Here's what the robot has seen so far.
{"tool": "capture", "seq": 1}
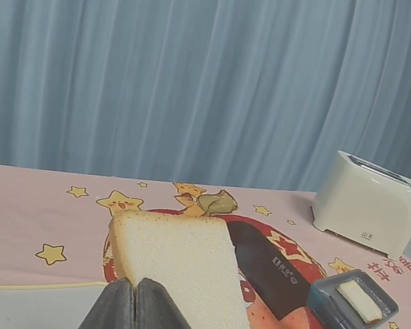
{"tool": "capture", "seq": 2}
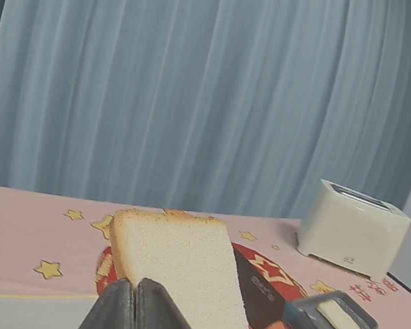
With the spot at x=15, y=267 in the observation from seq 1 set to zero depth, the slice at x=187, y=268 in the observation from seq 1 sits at -13.4 cm.
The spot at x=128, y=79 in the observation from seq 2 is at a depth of 93.6 cm.
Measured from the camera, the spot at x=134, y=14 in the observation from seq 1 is 82.1 cm away.
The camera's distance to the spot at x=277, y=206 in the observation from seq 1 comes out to 63.7 cm.
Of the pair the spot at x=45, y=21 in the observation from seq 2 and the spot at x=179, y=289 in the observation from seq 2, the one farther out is the spot at x=45, y=21 in the observation from seq 2.
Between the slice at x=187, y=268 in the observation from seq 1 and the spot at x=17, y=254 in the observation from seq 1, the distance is 26.9 cm.
